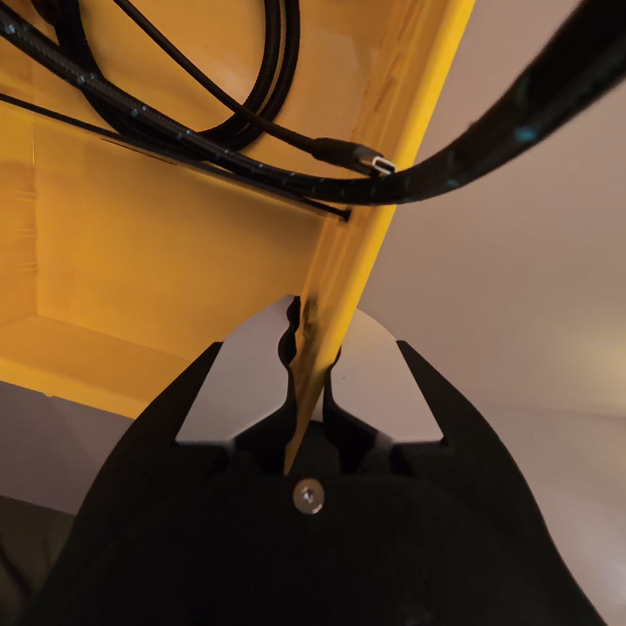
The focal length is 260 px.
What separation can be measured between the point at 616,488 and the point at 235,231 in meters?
0.37

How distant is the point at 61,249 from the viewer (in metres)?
0.18

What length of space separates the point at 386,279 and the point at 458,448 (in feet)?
0.42

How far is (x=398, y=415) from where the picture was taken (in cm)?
7.0

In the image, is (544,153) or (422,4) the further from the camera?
(544,153)

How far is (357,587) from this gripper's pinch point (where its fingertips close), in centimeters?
11.6

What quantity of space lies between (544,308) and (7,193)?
13.83 inches

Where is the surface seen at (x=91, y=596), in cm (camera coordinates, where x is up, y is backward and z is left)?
(-4.2, -3.9, 3.3)

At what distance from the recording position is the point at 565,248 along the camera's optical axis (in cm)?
16.6

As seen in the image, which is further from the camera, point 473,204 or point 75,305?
point 75,305

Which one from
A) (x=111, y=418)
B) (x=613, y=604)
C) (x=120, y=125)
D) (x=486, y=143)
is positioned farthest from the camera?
(x=613, y=604)

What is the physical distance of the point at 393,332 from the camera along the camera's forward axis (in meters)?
0.19

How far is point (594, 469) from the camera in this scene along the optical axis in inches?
8.54

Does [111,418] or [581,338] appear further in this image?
[111,418]

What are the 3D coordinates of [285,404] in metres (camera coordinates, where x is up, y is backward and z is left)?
(-0.025, -0.072, 0.008)

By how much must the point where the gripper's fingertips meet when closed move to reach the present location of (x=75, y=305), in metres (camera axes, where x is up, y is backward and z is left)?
(-0.002, -0.048, 0.173)

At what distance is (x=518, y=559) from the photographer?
4.3 centimetres

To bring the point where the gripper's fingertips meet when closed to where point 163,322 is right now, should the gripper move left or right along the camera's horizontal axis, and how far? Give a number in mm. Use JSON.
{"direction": "left", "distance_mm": 109}

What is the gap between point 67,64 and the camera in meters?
0.08

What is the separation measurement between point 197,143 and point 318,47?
107mm

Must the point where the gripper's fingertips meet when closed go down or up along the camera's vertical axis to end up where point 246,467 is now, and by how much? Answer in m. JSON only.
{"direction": "down", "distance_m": 0.041}

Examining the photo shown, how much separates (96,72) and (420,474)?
23.9 cm

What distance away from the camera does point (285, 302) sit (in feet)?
0.39

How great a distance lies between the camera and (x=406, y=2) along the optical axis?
11.0cm

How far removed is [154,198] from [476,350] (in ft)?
0.80

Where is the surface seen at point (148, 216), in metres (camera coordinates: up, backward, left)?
(0.064, -0.173, 0.109)

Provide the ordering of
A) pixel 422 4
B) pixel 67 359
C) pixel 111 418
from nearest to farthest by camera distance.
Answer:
pixel 422 4, pixel 67 359, pixel 111 418
